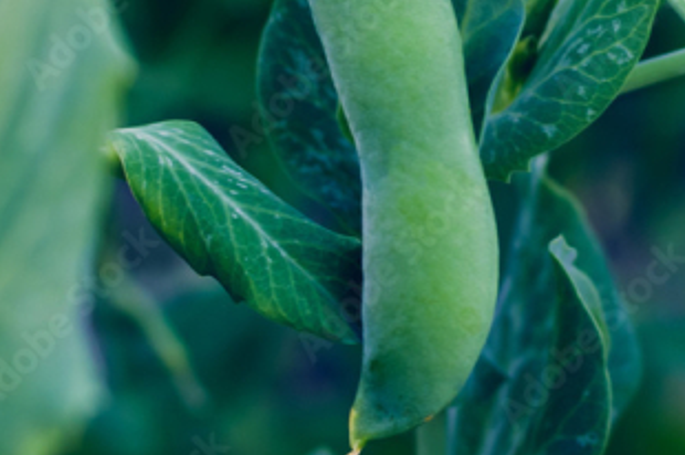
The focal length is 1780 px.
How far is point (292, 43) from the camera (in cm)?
23.6
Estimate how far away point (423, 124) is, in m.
0.203
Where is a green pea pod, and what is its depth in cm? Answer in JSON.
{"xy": [396, 133], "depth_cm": 20.4}
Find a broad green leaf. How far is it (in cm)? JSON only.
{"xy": [586, 5], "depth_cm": 22.4}
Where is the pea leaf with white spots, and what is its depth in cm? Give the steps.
Position in the image: (239, 228)
Edges: (118, 131), (354, 339)
Size in the image = √((354 − 118)² + (339 − 131)²) = 315 px
True size ≈ 3.8 cm
Depth = focal length × true size / size in the image = 1780 × 3.8 / 315 = 21.5 cm
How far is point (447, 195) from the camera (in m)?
0.202
